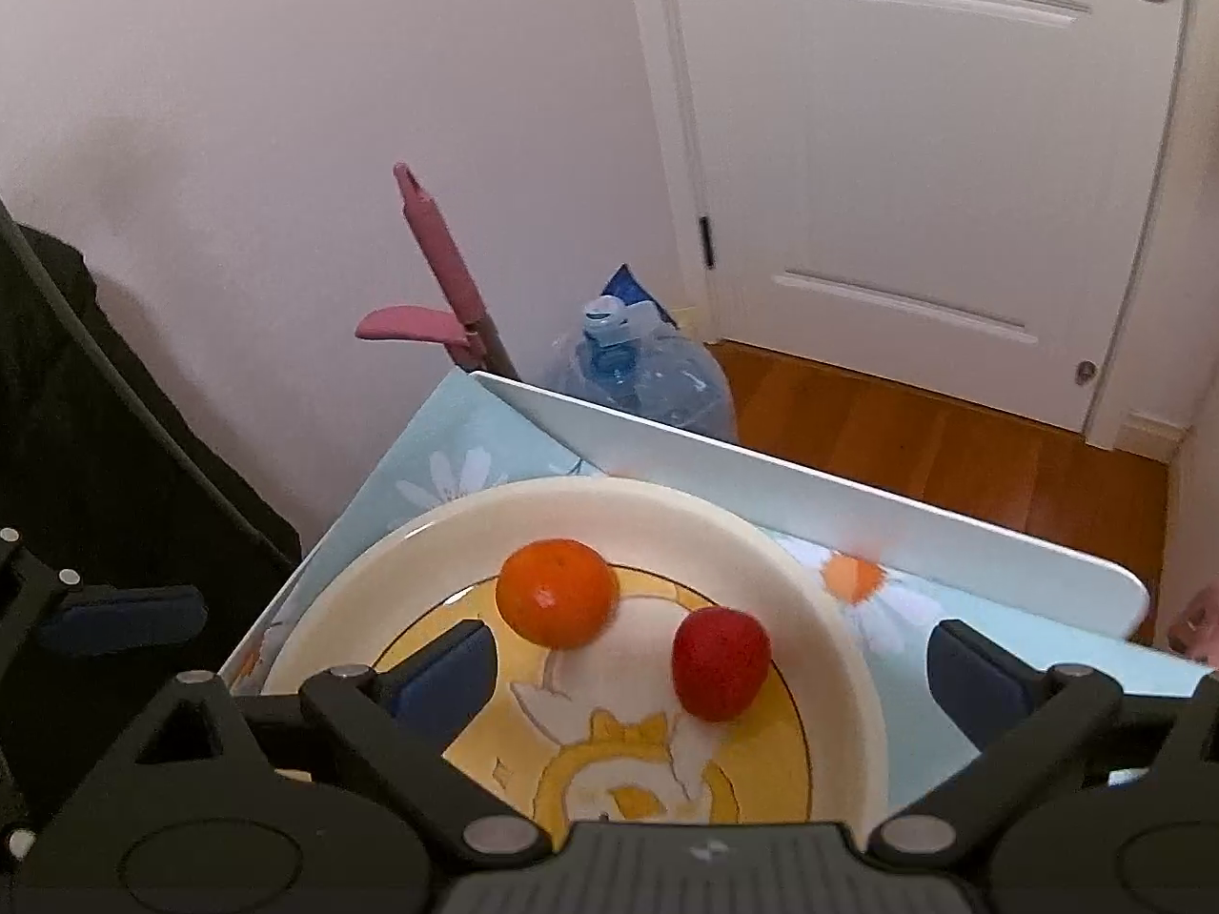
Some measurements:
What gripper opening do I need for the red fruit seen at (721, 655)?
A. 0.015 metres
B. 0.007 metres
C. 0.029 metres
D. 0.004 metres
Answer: C
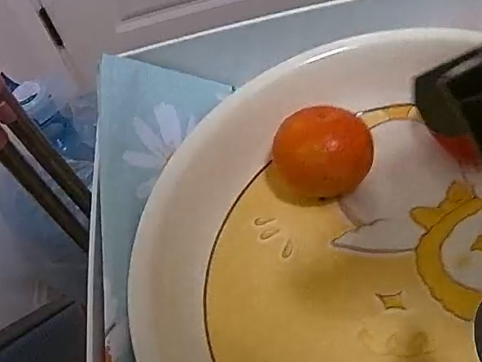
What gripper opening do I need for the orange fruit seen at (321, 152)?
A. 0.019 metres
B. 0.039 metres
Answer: B
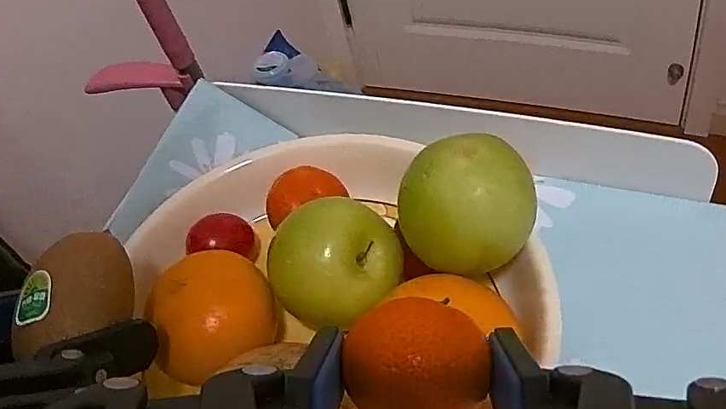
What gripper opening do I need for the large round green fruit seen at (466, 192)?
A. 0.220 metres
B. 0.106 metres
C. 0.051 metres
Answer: C
